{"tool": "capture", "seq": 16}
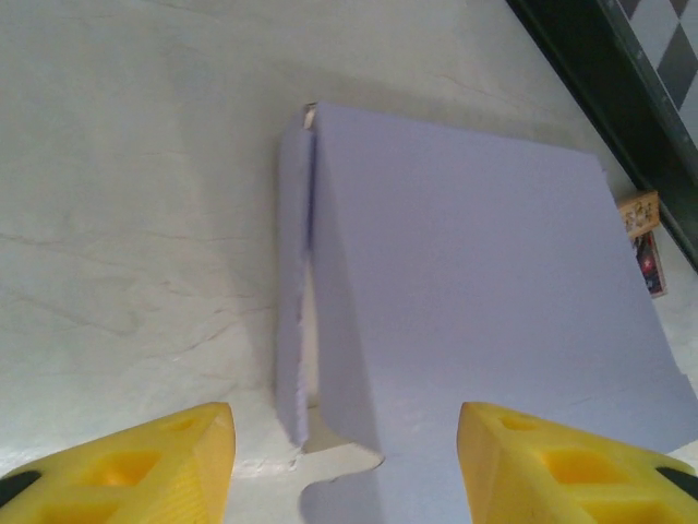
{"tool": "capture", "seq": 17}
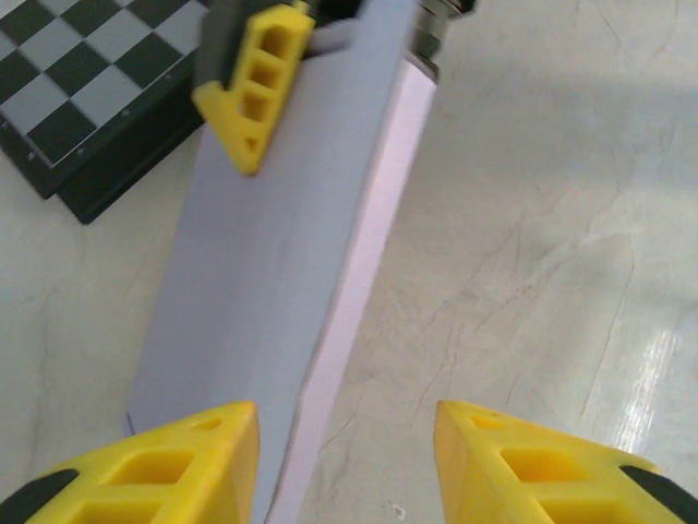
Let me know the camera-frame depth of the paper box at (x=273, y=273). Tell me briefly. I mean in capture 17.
About 5.8 in from the camera.

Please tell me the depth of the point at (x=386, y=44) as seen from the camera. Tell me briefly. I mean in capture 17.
The camera is 4.7 in from the point at (x=386, y=44).

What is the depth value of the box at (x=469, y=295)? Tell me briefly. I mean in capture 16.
The depth is 6.7 in.

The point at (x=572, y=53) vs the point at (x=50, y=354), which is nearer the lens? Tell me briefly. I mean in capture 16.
The nearer one is the point at (x=50, y=354).

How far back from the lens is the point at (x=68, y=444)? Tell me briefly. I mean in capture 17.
It's about 10.3 in away.

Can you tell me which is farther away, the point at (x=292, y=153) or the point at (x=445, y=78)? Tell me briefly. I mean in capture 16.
That would be the point at (x=445, y=78).

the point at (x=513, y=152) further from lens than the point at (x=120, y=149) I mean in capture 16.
yes

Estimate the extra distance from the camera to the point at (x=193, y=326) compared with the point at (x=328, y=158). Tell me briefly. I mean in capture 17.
Estimated 2.3 in.

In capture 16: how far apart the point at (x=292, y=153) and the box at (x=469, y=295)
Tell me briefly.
My estimate is 3.7 in.

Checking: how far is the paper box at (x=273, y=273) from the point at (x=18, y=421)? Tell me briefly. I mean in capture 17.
roughly 9.5 in

